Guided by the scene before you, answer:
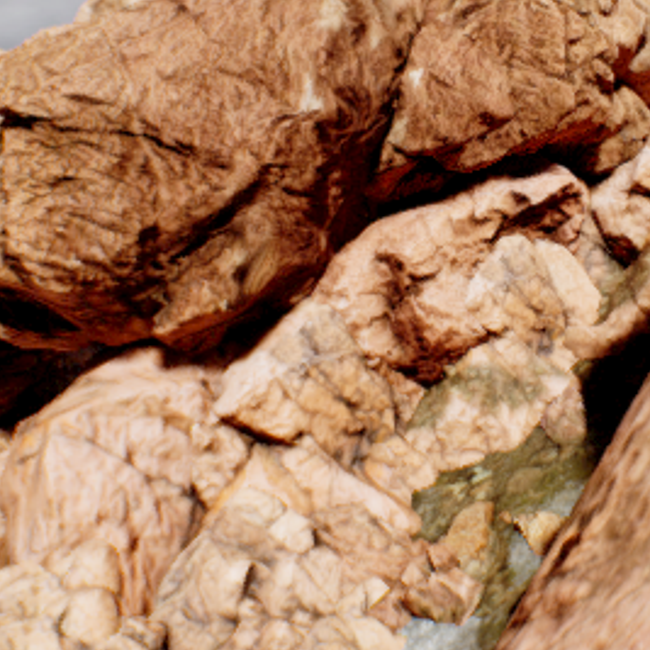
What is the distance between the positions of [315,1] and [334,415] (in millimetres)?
19482

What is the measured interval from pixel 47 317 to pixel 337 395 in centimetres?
1358

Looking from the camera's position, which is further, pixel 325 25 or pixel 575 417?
pixel 575 417

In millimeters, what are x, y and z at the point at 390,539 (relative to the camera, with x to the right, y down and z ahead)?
(2944, 8392, 34234)

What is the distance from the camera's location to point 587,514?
8937 mm

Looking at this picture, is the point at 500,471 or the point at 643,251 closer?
the point at 500,471

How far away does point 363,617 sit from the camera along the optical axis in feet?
105

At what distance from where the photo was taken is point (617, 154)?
46.5m

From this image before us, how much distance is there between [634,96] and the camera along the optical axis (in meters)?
45.1

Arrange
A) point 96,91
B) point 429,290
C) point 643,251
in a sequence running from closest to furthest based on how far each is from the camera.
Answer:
point 96,91
point 429,290
point 643,251

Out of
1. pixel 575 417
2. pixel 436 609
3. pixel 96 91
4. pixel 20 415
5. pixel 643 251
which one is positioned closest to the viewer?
pixel 436 609

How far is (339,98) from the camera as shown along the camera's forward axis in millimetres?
35331

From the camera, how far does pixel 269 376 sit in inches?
1510

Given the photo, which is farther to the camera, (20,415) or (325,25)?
(20,415)

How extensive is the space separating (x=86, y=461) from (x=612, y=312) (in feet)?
88.0

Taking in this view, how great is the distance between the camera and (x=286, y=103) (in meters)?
34.0

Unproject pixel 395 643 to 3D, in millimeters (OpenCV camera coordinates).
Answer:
(2862, 11107, 31042)

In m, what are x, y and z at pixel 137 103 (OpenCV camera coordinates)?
(-7.81, -9.52, 34.24)

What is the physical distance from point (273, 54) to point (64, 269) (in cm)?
1222

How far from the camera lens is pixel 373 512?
37184 millimetres

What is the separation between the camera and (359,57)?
37065mm

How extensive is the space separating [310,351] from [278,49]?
14.2 m

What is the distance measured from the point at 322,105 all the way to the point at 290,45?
3.01 metres
